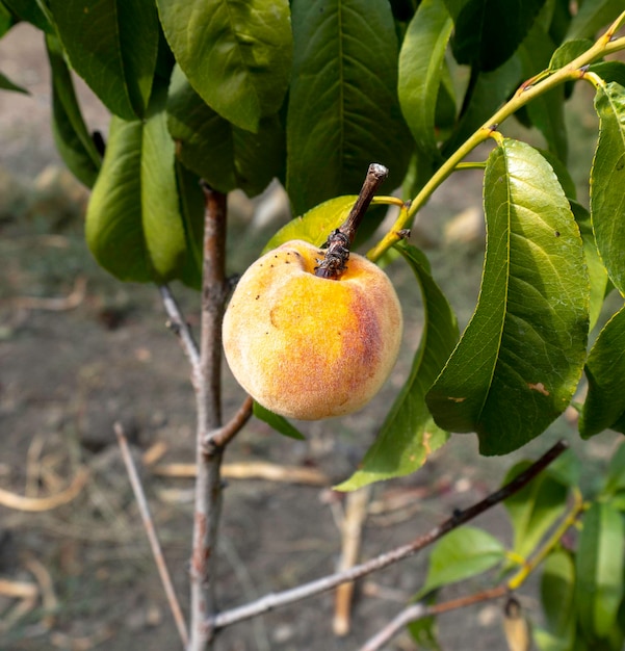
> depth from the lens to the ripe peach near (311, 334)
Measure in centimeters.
roughly 35.6 cm
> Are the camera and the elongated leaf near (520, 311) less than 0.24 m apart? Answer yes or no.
no
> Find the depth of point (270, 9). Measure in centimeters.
roughly 38.3 cm
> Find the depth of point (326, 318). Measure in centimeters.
roughly 35.8 cm
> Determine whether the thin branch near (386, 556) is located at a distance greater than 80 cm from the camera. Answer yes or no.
no
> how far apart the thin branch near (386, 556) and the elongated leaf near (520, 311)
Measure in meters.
roughly 0.173 m
